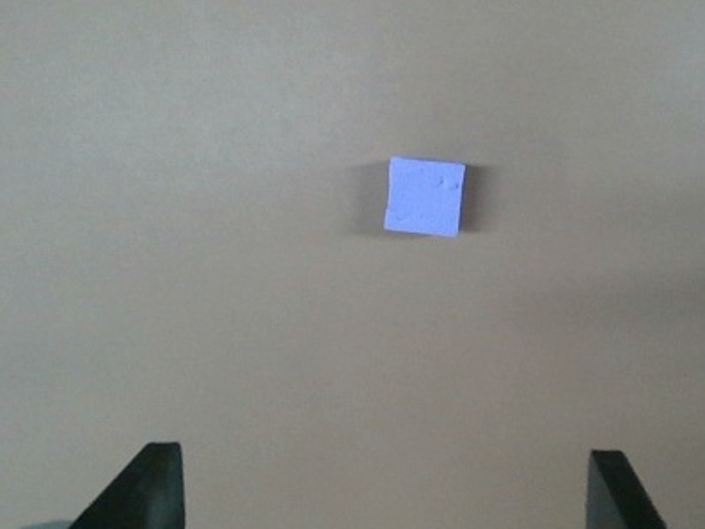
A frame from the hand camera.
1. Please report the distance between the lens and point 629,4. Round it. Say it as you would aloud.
fifty-six centimetres
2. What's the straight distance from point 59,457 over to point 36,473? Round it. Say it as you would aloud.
three centimetres
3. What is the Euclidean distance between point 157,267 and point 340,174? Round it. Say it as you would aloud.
nineteen centimetres
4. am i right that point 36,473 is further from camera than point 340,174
yes
